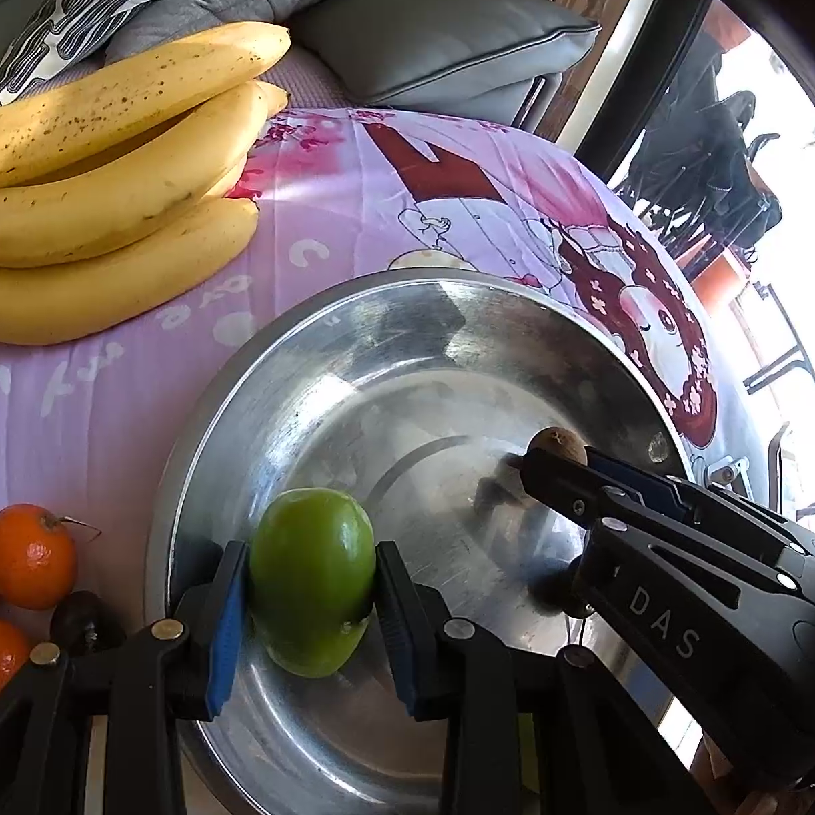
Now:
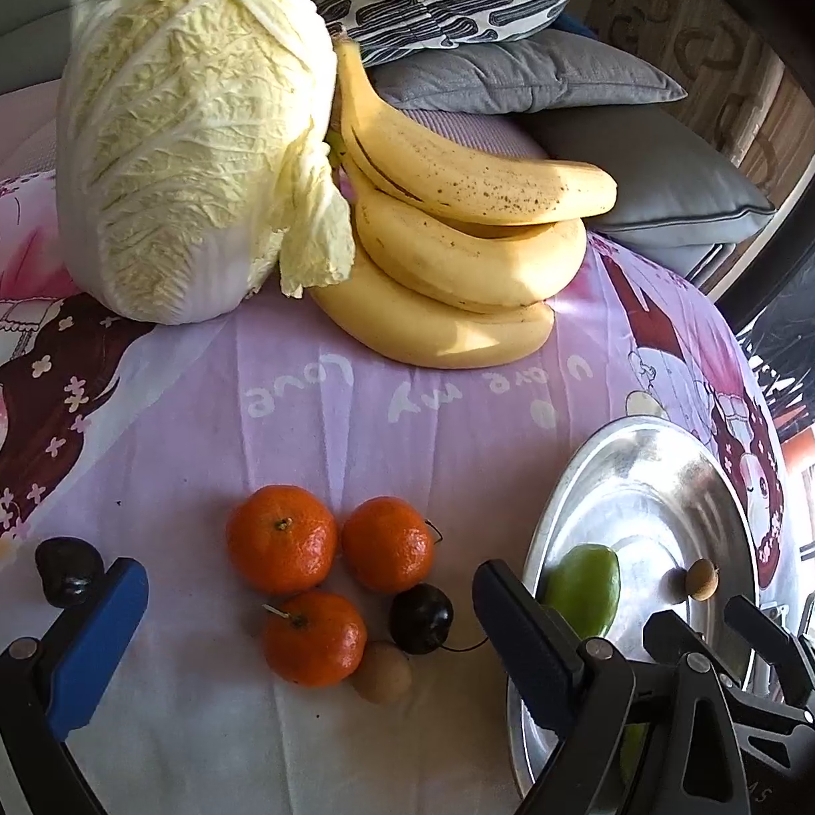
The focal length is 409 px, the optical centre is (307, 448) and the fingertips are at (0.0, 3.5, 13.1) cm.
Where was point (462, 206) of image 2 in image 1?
[28, 160]
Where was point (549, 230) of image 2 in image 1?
[188, 117]
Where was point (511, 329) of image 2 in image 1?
[169, 248]
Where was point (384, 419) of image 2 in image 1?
[37, 416]
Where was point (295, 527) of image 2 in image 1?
out of view
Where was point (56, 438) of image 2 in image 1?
out of view
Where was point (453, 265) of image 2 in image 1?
[38, 224]
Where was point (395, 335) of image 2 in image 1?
[26, 323]
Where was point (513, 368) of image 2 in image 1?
[201, 289]
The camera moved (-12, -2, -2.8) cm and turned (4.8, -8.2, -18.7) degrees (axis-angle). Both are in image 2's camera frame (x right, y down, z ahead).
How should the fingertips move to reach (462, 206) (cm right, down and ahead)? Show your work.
In image 1: (28, 160)
Lens distortion: too large to triangulate
Depth by eye: about 14.8 cm
Right of the camera: about 6.8 cm
Down from the camera: about -10.7 cm
Offset = (right, down, depth) - fingertips = (6.8, -10.7, 14.8) - (0.0, 3.5, 13.1) = (6.8, -14.2, 1.7) cm
Between the fingers? no
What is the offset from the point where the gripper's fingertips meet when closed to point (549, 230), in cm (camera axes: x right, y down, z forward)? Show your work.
In image 1: (188, 117)
Lens distortion: too large to triangulate
Depth by eye: about 17.4 cm
Right of the camera: about 13.4 cm
Down from the camera: about -12.1 cm
Offset = (right, down, depth) - fingertips = (13.4, -12.1, 17.4) - (0.0, 3.5, 13.1) = (13.4, -15.6, 4.3) cm
Between the fingers? no
